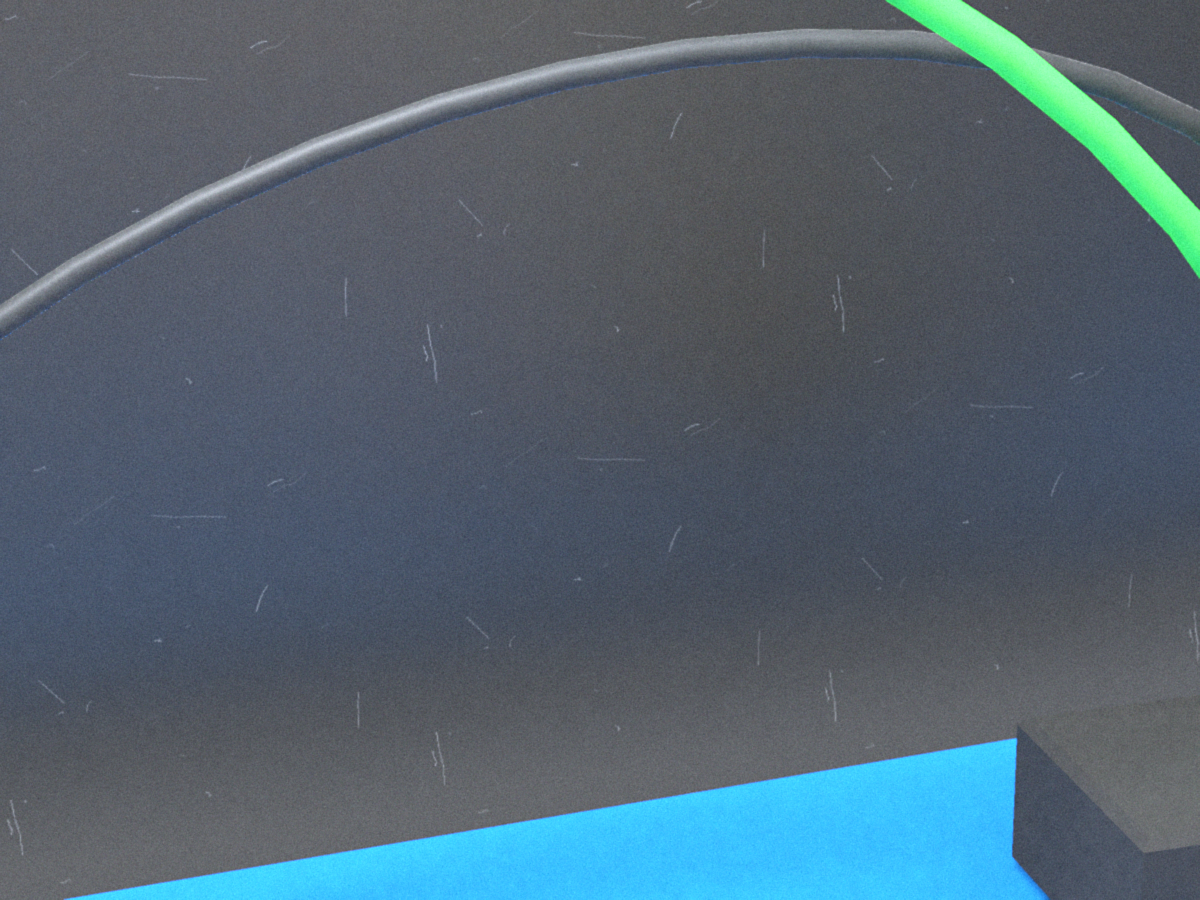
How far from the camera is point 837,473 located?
792 millimetres

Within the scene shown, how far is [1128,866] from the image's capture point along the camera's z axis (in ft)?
2.144

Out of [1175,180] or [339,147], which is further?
[1175,180]

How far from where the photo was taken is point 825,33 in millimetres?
607

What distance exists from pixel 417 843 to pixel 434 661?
0.063 m

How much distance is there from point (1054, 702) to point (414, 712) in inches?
6.22

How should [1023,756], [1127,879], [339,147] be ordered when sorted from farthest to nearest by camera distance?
[1023,756]
[1127,879]
[339,147]

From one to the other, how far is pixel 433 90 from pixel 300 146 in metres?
0.135

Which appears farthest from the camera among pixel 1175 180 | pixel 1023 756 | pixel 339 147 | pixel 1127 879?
pixel 1175 180

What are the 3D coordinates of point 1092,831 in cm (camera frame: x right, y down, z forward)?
(9.2, 7.1, 66.8)

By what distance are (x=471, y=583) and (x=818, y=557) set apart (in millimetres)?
82

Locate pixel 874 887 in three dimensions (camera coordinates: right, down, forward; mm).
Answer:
(54, 86, 700)

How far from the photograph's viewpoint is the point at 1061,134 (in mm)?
784

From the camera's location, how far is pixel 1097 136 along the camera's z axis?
0.599m

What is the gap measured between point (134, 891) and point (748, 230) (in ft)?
0.633

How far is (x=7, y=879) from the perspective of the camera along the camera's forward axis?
29.64 inches

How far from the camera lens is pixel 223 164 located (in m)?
0.718

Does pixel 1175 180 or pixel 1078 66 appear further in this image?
pixel 1175 180

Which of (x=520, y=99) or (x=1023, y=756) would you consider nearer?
(x=520, y=99)

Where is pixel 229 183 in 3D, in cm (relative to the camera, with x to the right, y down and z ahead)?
(-6.2, -4.4, 59.4)

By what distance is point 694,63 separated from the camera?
0.604 meters

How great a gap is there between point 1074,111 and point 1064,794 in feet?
0.486

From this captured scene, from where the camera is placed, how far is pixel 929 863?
71.0 centimetres
